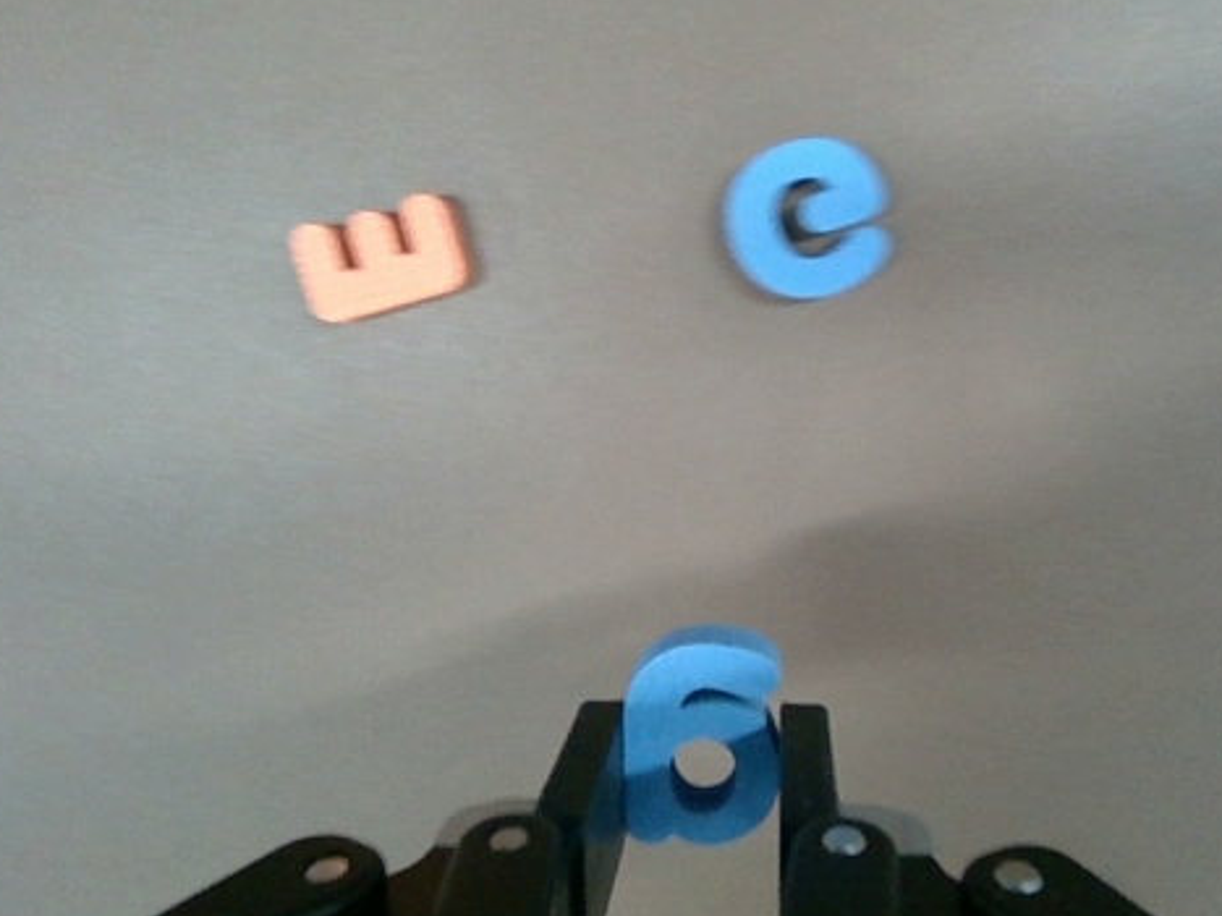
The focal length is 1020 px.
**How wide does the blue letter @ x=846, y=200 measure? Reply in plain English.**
To fit around the blue letter @ x=846, y=200, the fingers should spread 3.2 centimetres.

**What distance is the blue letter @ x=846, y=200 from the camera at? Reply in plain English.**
Along the camera's viewing axis, the blue letter @ x=846, y=200 is 20.4 centimetres out.

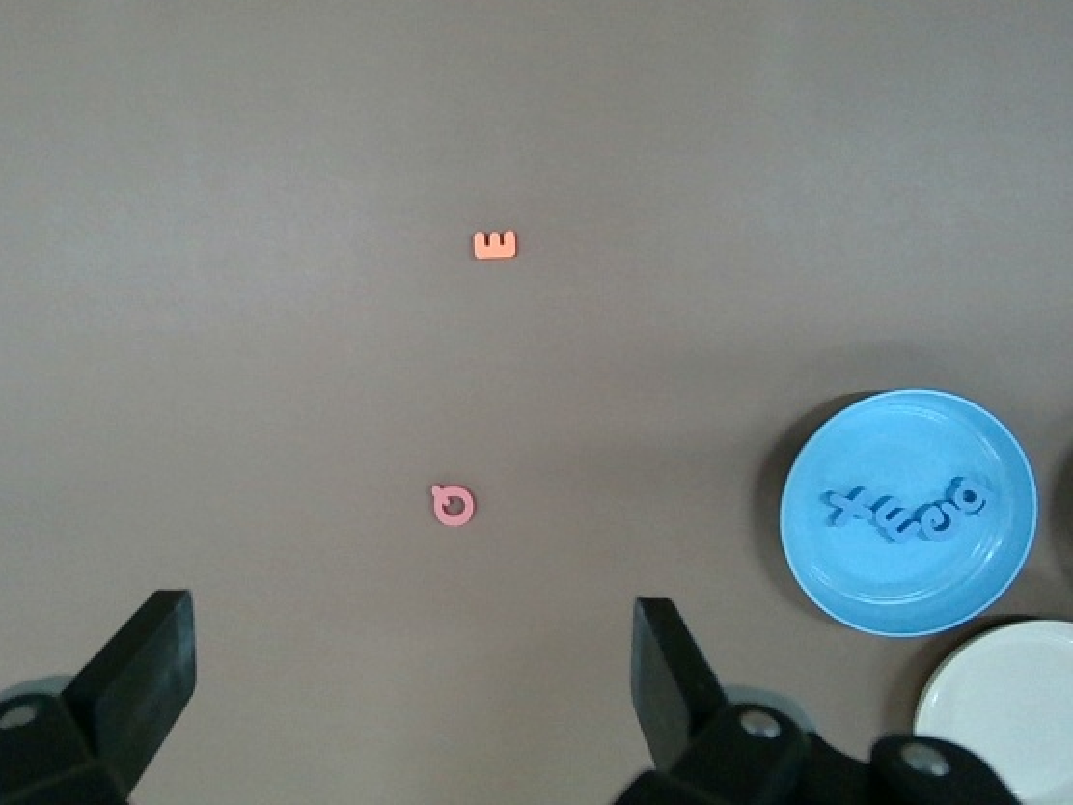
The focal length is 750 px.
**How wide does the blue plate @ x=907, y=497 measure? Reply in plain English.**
To fit around the blue plate @ x=907, y=497, the fingers should spread 19.8 centimetres.

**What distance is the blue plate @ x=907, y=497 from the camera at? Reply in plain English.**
Along the camera's viewing axis, the blue plate @ x=907, y=497 is 59.8 centimetres out.

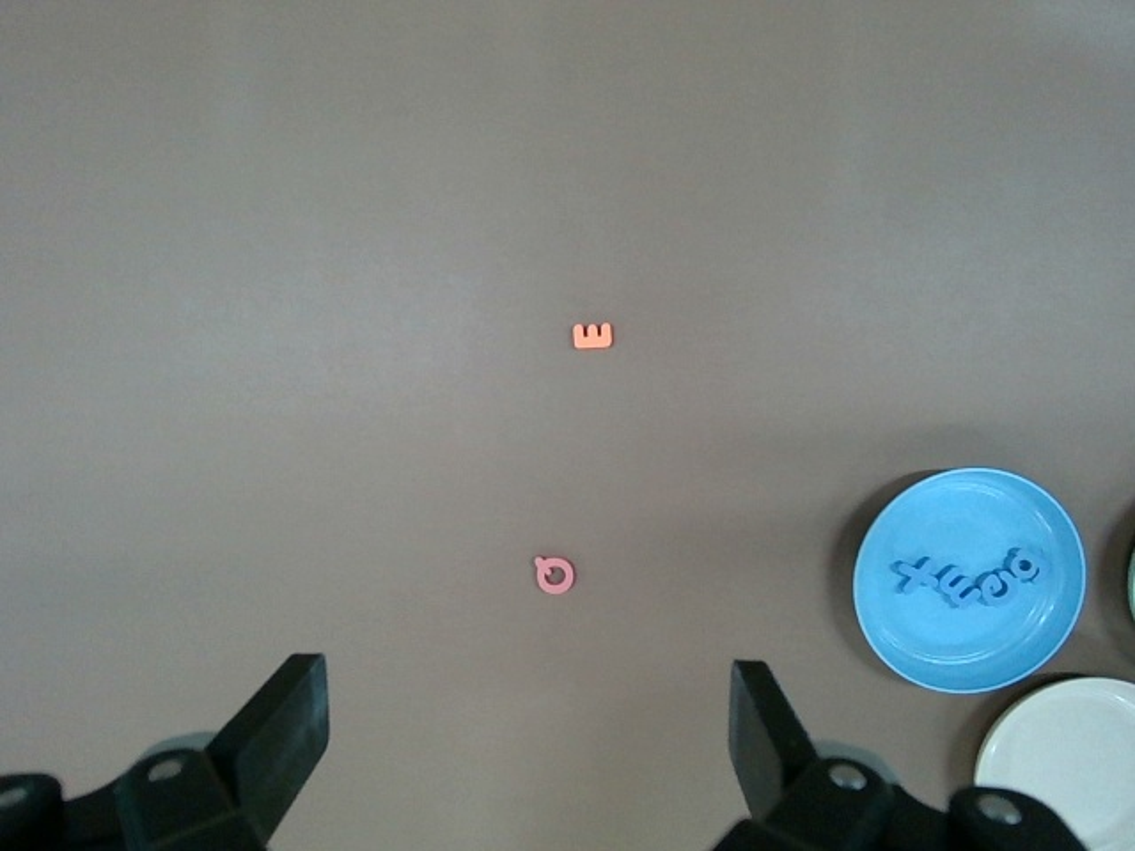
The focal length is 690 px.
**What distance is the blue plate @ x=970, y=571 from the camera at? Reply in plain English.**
Along the camera's viewing axis, the blue plate @ x=970, y=571 is 60.3 centimetres out.

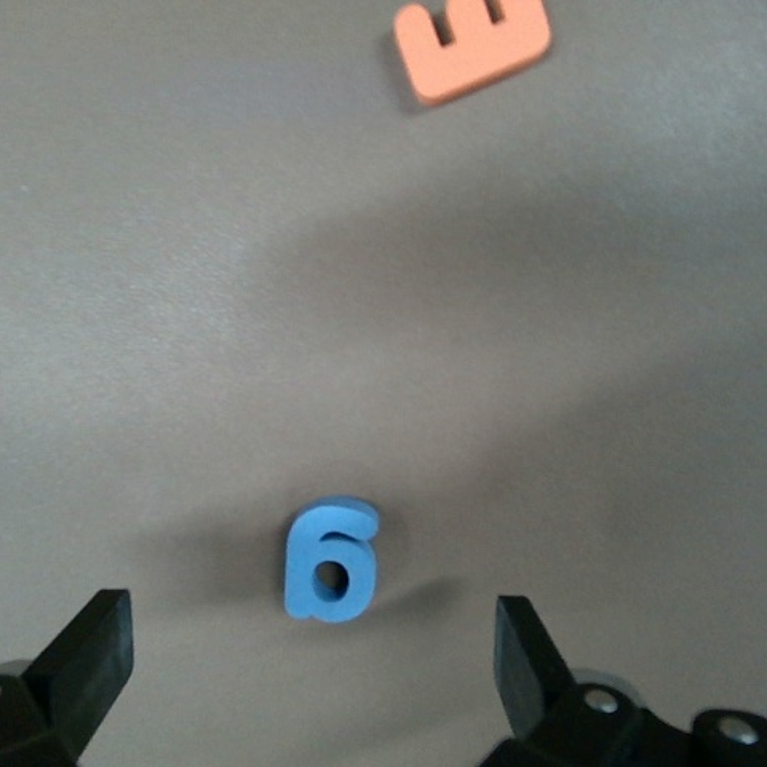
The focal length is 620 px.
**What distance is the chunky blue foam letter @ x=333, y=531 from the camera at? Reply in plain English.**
Along the camera's viewing axis, the chunky blue foam letter @ x=333, y=531 is 16.1 centimetres out.

